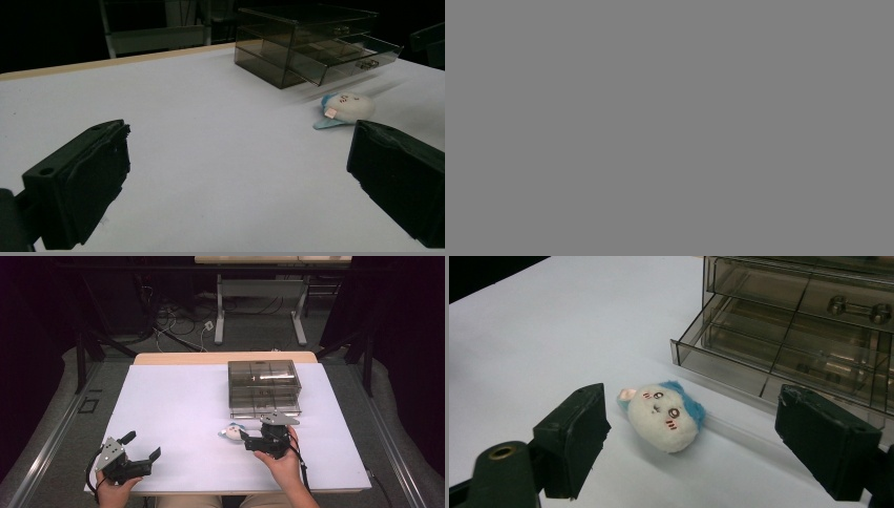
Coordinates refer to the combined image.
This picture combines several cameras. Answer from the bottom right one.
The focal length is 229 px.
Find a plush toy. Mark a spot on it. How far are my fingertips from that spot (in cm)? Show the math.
Where the fingertips would meet: pixel (689, 394), depth ≈ 11.2 cm
Plush toy: pixel (665, 417), depth ≈ 17.1 cm
Forward = object depth - fingertip depth = 17.1 - 11.2 = 5.9 cm
Right of the fingertips ≈ -1.3 cm
Down from the fingertips ≈ 2.0 cm
Straight-line distance = √(forward² + right² + down²) = √(5.9² + (-1.3)² + 2.0²) = 6.4 cm
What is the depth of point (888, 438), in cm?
14.0
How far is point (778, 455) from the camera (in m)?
0.180
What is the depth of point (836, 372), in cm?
19.8
